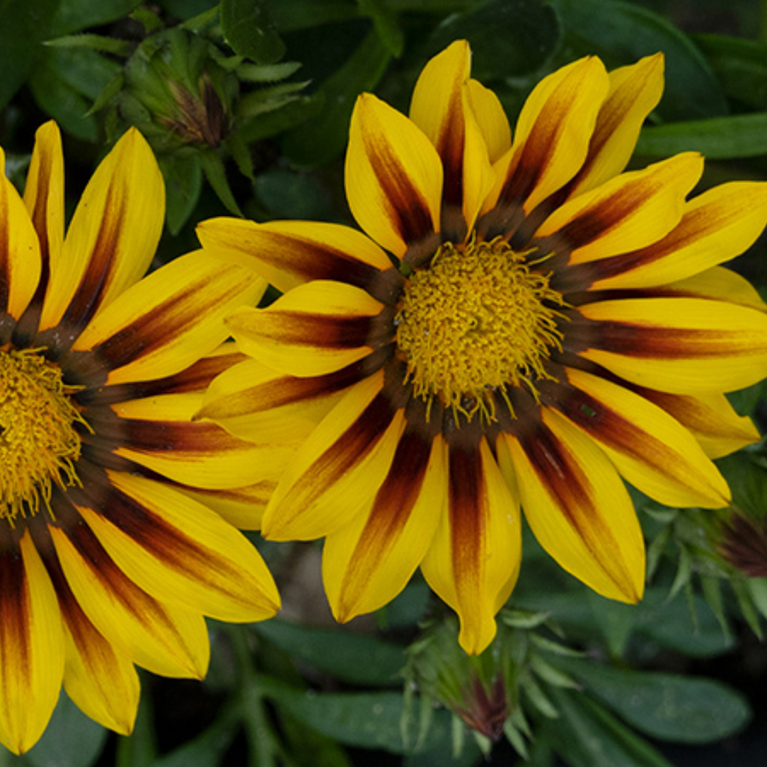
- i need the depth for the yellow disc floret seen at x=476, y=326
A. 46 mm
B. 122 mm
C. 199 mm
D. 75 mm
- C
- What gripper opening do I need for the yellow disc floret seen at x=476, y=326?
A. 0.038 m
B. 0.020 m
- B
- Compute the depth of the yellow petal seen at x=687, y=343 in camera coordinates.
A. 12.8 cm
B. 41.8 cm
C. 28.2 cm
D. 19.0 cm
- D
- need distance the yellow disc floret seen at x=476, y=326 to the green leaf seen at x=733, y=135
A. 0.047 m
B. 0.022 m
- A
